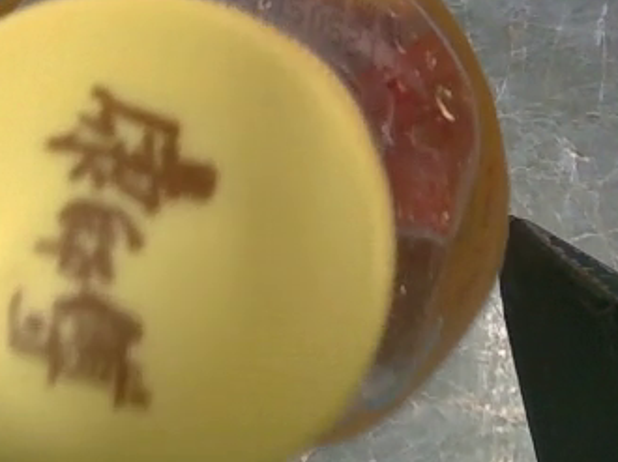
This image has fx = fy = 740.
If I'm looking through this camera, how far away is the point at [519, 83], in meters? ~0.217 meters
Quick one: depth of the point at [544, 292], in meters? ~0.127 meters
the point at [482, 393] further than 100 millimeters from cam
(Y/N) Y
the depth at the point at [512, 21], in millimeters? ~214 millimeters
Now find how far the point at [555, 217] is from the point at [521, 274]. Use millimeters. ~94 millimeters
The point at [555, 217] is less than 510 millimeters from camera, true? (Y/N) Y
